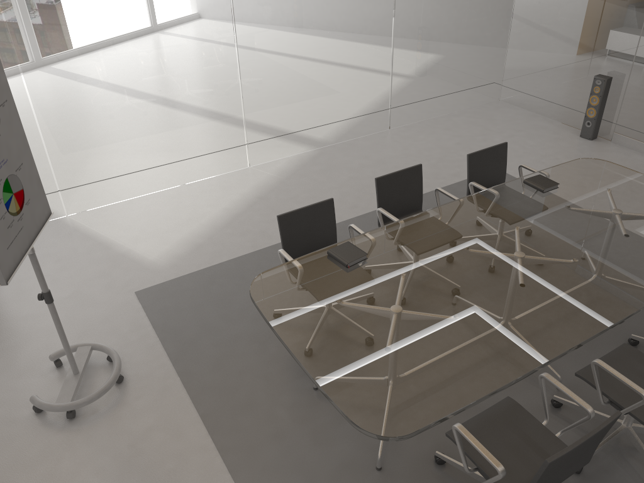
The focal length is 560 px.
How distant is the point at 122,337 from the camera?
12.5ft

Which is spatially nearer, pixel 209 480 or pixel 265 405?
pixel 209 480

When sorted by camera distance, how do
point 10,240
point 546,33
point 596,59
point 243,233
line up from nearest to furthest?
point 10,240, point 243,233, point 596,59, point 546,33

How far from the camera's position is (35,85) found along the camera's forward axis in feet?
15.1

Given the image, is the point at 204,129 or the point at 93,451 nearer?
the point at 93,451

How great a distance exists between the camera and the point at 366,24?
235 inches

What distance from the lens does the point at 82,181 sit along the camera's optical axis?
5151mm

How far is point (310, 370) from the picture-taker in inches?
99.6

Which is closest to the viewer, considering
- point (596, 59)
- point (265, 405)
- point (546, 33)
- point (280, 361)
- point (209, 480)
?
point (209, 480)

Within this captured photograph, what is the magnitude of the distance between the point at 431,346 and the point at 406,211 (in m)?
1.73

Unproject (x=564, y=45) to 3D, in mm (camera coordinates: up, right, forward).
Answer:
(2279, 2821, 6489)

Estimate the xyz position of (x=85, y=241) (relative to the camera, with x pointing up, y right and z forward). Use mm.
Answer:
(-3, -2056, 4844)

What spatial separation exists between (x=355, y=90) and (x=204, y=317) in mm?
3457

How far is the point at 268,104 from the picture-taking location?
19.0ft

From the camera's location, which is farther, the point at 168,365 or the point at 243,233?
the point at 243,233

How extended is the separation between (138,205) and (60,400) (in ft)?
8.20

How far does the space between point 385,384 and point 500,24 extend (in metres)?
5.95

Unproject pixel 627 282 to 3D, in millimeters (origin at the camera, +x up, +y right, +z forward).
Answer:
(-222, 1648, 3004)

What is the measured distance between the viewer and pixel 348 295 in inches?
117

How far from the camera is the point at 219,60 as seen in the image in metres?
5.30

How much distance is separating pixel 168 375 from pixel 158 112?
2737 millimetres

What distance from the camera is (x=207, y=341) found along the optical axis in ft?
12.3

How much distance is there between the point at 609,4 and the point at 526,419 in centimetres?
511
